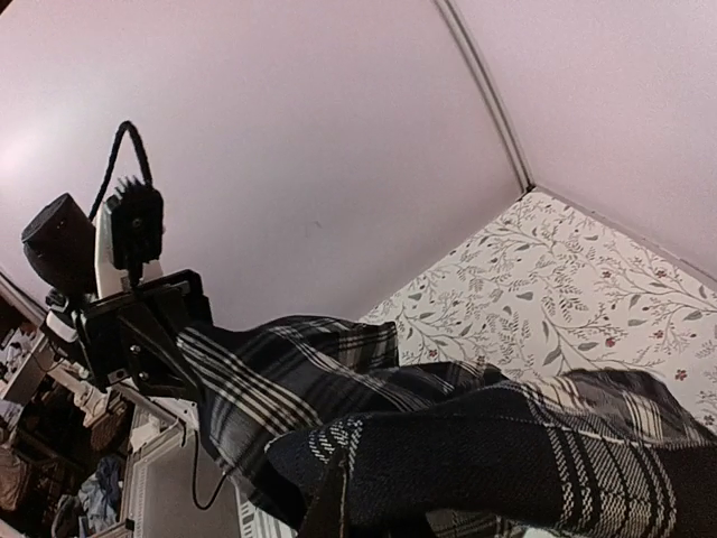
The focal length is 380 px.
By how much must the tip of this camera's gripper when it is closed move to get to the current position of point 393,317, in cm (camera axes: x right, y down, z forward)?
(6.4, 4.7, 64.9)

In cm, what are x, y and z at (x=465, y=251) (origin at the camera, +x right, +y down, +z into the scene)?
(21.4, -3.1, 76.1)

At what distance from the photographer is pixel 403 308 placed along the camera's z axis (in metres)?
0.748

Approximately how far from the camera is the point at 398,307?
2.478 feet

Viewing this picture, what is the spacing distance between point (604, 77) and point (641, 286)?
0.311 meters

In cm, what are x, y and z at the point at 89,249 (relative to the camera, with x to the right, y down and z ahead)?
(-21.0, -1.4, 24.4)

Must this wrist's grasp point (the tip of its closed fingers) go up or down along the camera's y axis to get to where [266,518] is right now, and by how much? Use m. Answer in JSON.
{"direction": "down", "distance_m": 0.376}

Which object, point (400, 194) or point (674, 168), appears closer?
point (674, 168)

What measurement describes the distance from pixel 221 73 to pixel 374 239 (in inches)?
17.22

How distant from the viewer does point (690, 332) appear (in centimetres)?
37.9

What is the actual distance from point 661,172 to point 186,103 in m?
0.745

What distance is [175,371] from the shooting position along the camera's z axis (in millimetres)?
200

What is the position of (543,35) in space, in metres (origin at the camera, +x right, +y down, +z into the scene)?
(0.274, -0.346, 0.453)

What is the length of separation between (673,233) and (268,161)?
27.17 inches

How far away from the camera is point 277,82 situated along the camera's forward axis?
0.587 meters

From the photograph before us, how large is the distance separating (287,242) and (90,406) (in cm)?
112.0

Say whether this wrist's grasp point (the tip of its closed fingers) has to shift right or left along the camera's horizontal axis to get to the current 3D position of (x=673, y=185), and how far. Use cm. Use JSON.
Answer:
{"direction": "right", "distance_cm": 43.8}

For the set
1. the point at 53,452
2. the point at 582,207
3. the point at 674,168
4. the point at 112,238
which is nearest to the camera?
the point at 112,238

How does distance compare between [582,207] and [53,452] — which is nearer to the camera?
[582,207]

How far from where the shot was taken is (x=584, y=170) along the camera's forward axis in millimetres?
596

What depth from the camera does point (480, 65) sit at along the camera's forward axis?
25.76 inches

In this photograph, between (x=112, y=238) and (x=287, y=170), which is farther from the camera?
(x=287, y=170)

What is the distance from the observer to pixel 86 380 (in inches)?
45.80

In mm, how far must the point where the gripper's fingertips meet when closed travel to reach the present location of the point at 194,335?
147

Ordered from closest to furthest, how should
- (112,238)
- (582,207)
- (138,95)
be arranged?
(112,238) → (138,95) → (582,207)

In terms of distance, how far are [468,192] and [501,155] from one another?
114 mm

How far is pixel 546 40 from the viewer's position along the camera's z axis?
18.00 inches
